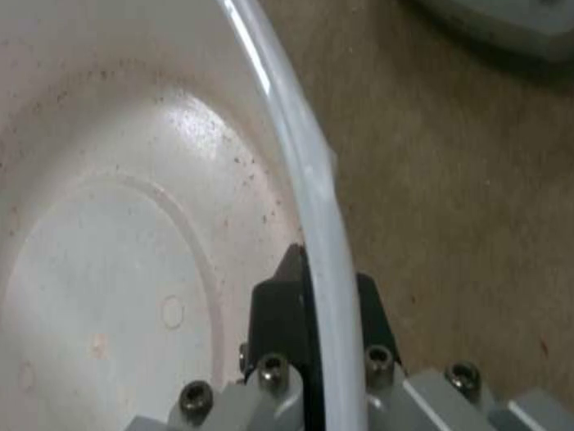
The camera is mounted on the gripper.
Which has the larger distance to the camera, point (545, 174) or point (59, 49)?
point (545, 174)

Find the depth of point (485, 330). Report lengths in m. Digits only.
0.618

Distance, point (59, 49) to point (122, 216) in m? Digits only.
0.068

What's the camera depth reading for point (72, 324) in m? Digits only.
0.196

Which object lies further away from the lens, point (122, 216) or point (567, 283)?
point (567, 283)

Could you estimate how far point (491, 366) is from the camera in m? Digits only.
0.611

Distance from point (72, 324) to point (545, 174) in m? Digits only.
0.643

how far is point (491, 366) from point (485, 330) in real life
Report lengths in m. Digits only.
0.041

